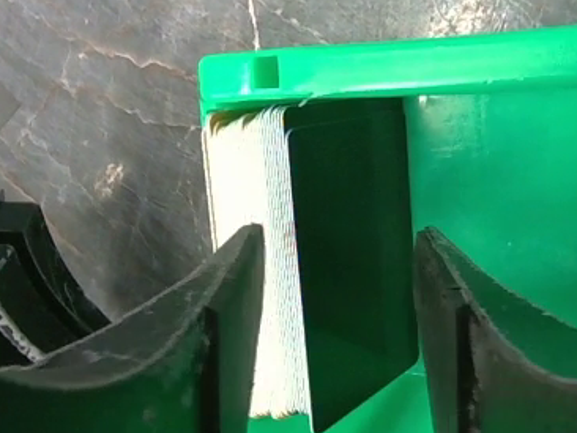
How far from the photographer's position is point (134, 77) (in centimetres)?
25.0

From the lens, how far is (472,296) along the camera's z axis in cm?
9.8

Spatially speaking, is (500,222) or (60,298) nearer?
(500,222)

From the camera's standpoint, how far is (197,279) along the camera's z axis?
113 millimetres

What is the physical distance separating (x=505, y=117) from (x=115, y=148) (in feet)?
0.532

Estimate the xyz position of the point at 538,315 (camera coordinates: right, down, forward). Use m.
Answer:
(0.037, 0.015, 0.089)

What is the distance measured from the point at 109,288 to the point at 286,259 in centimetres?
15.2

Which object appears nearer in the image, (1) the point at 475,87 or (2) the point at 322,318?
(1) the point at 475,87

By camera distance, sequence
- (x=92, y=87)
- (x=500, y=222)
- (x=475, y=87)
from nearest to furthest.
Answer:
(x=475, y=87) < (x=500, y=222) < (x=92, y=87)

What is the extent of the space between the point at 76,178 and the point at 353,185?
0.511ft

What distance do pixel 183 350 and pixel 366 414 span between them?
119 mm

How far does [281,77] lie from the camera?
12.7 cm

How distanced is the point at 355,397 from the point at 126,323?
0.102m

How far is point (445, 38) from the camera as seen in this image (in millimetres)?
112

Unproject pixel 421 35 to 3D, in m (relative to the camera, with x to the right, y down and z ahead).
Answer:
(0.042, -0.057, 0.187)

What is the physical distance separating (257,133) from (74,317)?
0.385 feet

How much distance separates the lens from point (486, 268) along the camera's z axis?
7.60 inches

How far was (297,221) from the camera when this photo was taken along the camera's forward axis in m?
0.155

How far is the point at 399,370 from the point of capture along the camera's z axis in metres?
0.199

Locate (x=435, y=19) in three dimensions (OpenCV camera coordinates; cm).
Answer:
(4.5, -6.1, 18.3)

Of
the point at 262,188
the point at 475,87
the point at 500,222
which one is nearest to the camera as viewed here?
the point at 475,87

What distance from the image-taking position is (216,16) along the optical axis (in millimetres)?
224

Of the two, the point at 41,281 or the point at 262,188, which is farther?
the point at 41,281
